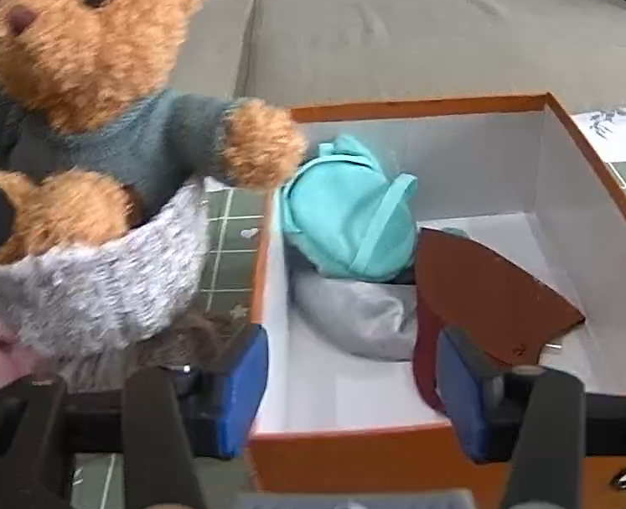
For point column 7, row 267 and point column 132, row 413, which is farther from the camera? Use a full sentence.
Of point column 7, row 267 and point column 132, row 413, the more distant from the viewpoint is point column 7, row 267.
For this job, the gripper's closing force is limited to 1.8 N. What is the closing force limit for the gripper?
1.8 N
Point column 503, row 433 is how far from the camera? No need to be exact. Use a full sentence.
From the viewpoint of this photo, point column 503, row 433 is 9 centimeters away.
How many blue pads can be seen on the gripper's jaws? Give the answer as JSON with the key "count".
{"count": 2}
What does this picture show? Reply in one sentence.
A gripper is in front of an open orange-edged box holding teal, grey and brown items, with a teddy bear in a sweater sitting in a fuzzy grey holder to its left.
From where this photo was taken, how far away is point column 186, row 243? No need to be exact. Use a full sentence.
The camera sees point column 186, row 243 at a depth of 31 centimeters.
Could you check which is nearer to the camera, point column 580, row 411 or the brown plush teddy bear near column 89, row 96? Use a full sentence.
In this photo, of point column 580, row 411 and the brown plush teddy bear near column 89, row 96, the one closer to the camera is point column 580, row 411.
